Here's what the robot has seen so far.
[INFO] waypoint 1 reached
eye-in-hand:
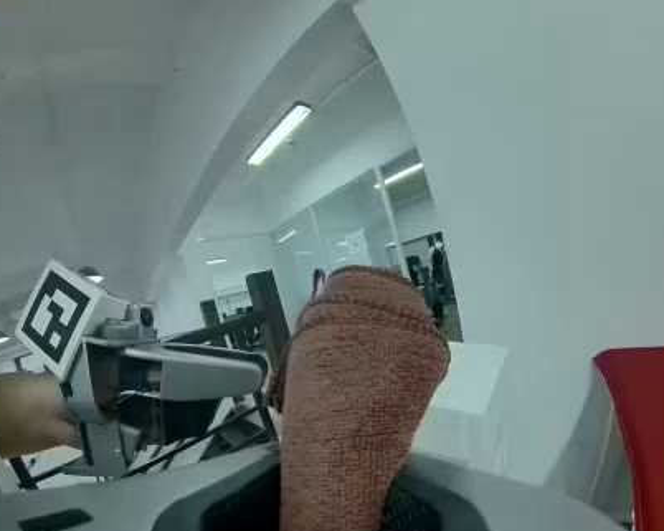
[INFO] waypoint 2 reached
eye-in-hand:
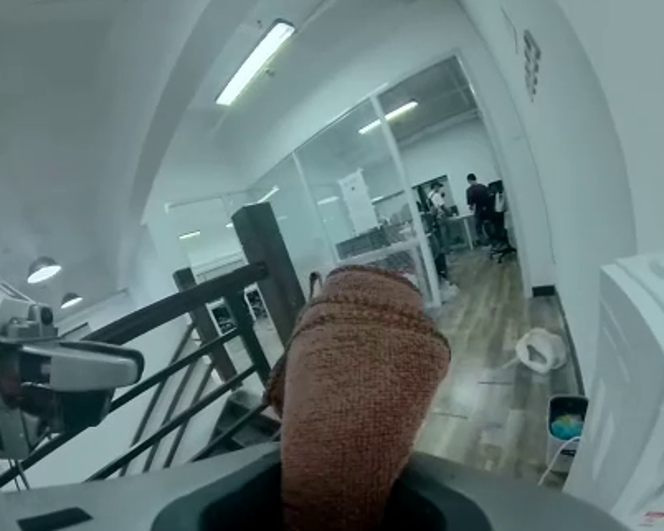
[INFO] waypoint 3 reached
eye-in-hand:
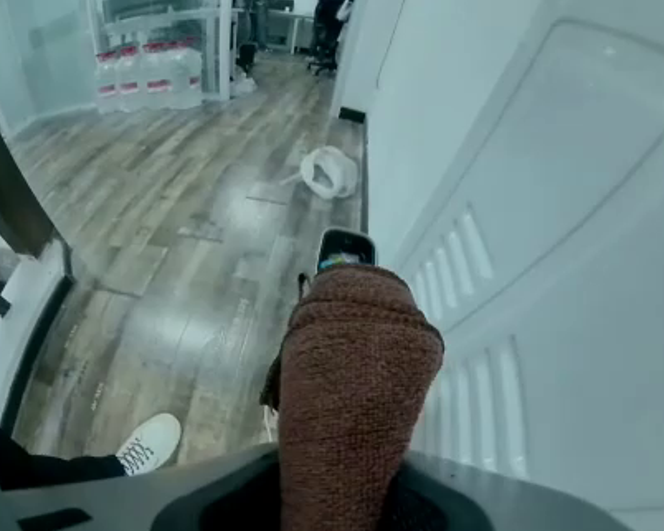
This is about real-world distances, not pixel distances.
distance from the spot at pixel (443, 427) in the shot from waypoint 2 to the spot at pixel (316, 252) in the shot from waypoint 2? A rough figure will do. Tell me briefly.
That's roughly 286 centimeters.

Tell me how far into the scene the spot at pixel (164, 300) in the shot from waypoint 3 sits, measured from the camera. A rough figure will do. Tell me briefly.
74 centimeters.

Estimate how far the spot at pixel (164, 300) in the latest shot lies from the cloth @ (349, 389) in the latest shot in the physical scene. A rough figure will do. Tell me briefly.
Just about 88 centimeters.

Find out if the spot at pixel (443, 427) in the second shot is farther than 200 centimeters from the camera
No

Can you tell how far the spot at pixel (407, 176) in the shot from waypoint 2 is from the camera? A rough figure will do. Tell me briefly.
I'd estimate 260 centimeters.

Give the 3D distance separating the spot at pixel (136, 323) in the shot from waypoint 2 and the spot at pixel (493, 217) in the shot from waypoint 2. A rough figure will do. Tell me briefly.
~434 centimeters

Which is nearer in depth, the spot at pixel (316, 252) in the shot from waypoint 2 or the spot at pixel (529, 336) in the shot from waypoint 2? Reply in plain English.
The spot at pixel (529, 336) in the shot from waypoint 2, by the look of it.

